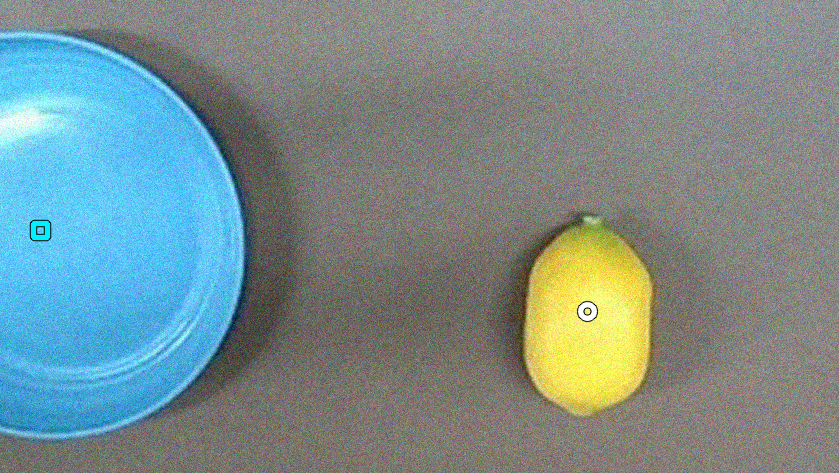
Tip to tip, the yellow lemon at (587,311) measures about 9.2 centimetres.
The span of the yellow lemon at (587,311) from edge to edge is 5.9 centimetres.
